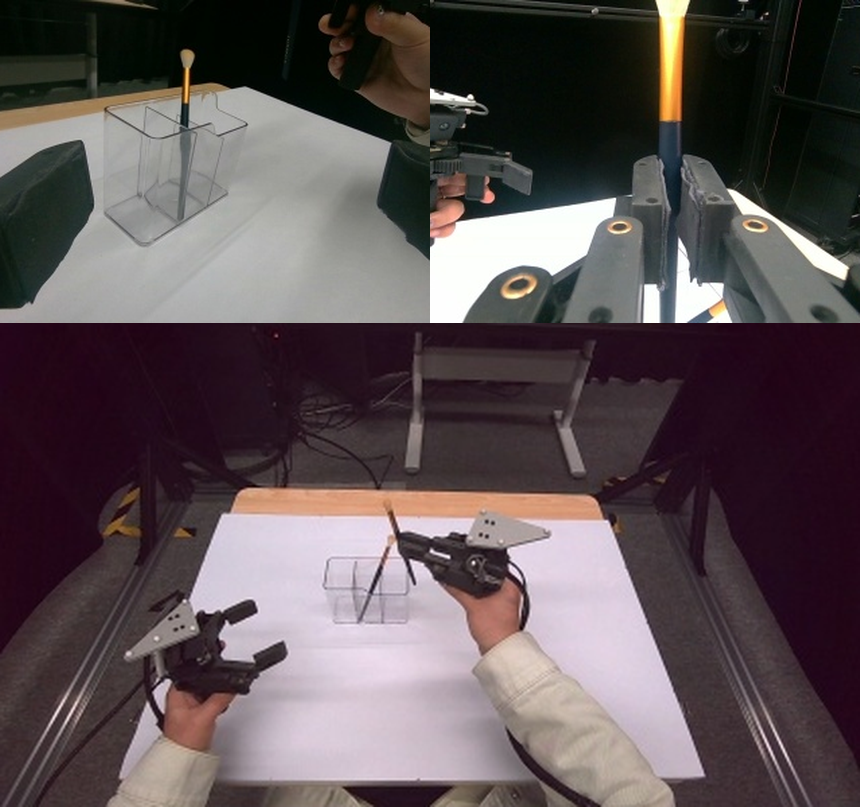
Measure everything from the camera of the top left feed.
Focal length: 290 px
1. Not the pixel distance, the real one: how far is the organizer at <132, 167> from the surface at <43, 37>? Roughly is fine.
approx 198 cm
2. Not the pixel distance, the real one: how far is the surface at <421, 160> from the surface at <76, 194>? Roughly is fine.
approx 9 cm
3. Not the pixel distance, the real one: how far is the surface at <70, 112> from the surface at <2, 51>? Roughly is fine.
approx 164 cm
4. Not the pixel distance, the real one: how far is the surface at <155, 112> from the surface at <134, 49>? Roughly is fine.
approx 254 cm
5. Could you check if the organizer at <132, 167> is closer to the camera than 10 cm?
No.
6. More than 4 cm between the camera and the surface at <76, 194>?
Yes.
